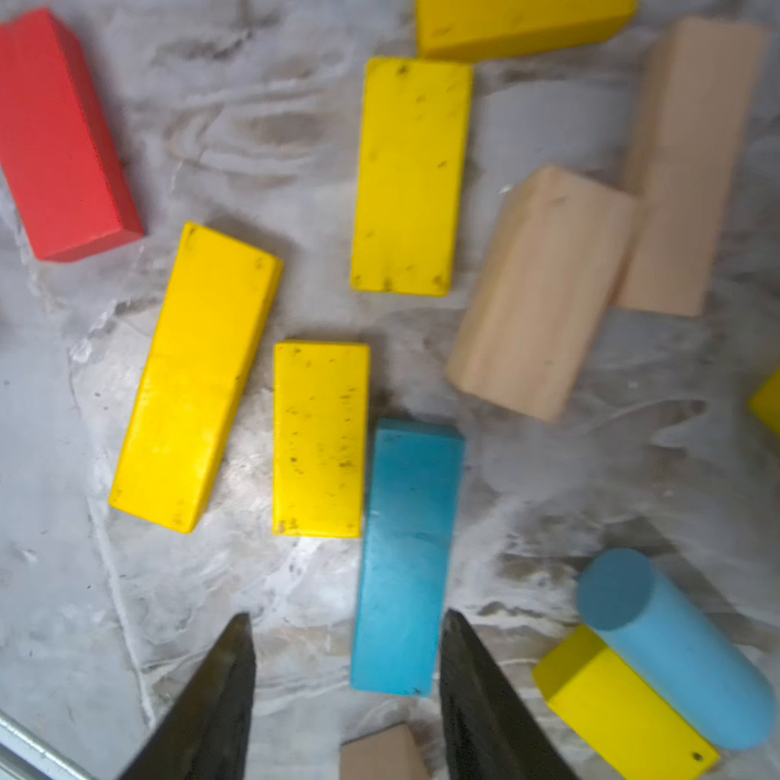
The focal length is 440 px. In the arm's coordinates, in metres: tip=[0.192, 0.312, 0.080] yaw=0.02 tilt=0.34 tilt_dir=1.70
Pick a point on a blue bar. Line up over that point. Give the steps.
Blue bar: at (407, 554)
Going straight down, the gripper lands at: (357, 532)
Gap right in the image ≈ 0.017 m
Gap up in the image ≈ -0.007 m
Image right, in the arm's axes = (cos(yaw), sin(yaw)) = (cos(0.02), sin(0.02)) = (1.000, 0.020)
Image up, in the arm's axes = (-sin(yaw), cos(yaw)) = (-0.020, 1.000)
Move = gap right × image right + gap up × image up = 0.017 × (1.000, 0.020) + (-0.007) × (-0.020, 1.000) = (0.017, -0.007) m
Goal = tip + move = (0.192, 0.312) + (0.017, -0.007) = (0.209, 0.305) m
Distance to move = √(0.017² + (-0.007)²) = 0.018 m
Lined up before the move (within 0.02 m)? 0.018 < 0.02, so yes
